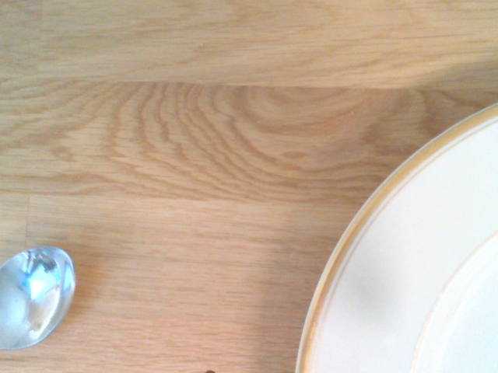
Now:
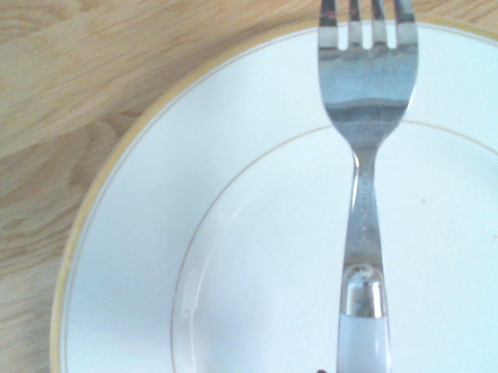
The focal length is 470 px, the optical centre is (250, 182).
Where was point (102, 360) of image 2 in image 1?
[359, 326]
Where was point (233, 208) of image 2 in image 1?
out of view
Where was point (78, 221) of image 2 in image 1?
[386, 185]
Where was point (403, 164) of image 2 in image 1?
out of view
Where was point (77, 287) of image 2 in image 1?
[363, 248]
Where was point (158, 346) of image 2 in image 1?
[409, 337]
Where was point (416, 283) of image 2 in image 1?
out of view
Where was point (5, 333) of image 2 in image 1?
[249, 252]
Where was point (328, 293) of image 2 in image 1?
out of view
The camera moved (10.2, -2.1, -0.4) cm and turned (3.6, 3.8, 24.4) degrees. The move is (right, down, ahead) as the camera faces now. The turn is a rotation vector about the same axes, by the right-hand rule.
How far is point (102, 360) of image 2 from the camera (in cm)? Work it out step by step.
In image 1: (359, 326)
Lens distortion: small
Corrected for the turn = (359, 326) rotated by (-3.6, -3.8, -24.4) degrees = (385, 303)
Disparity in x = 385 − 102 = 283 px
Pixels from centre = 385 − 250 = 135 px
Depth = (focal length × move right − pixels from centre × move ahead) / disparity = (470 × 10.2 − 135 × (-0.4)) / 283 = (4794 − (-54)) / 283 = 4848 / 283 = 17.1 cm
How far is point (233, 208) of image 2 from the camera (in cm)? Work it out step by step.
In image 1: out of view, so can't triangulate
Depth by eye ≈ 19.1 cm
